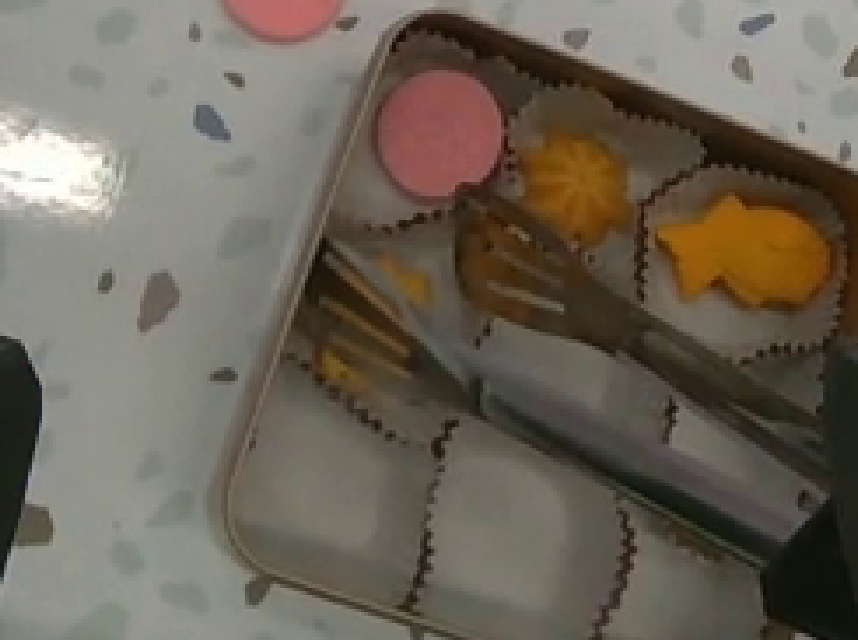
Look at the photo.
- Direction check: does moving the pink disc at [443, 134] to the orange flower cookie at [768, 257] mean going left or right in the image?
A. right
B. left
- A.
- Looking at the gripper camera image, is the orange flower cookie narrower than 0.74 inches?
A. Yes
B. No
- B.
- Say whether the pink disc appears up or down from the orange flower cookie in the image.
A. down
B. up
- B.
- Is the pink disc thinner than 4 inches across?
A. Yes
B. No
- A.
